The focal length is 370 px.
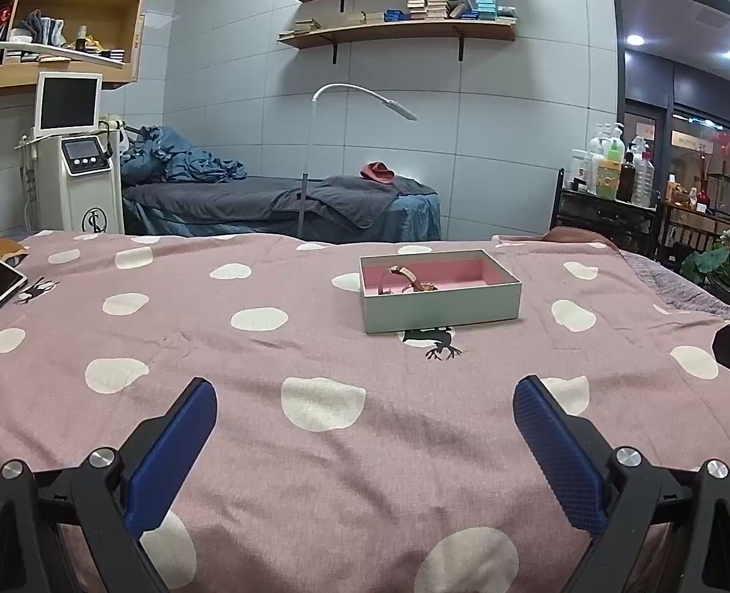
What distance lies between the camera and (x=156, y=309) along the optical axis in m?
0.433

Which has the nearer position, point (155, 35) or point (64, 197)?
point (64, 197)

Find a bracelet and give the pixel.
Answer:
(411, 278)

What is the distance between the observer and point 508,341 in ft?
1.312

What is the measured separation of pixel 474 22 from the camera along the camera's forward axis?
1.166 meters

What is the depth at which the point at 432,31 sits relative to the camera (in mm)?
1340

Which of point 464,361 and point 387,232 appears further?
point 387,232

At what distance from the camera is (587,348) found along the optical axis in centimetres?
36.3

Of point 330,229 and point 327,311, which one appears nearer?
point 327,311

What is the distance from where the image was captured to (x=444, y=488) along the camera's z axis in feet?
0.695

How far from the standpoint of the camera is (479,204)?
161.1cm

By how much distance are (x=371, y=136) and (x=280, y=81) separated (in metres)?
0.702

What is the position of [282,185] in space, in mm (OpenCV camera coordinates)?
(-395, -524, 1678)

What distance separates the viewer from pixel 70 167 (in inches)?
40.67

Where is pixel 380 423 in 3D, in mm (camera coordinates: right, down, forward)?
(12, 95, 266)

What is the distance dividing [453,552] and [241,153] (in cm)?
240.6

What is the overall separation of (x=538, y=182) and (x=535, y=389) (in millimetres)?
1609

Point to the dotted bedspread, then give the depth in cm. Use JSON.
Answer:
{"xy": [256, 424], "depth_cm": 26.6}

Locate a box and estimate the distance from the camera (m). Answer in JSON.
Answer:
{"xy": [439, 294], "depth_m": 0.431}

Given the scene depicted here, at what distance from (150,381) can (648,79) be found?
17.387 ft
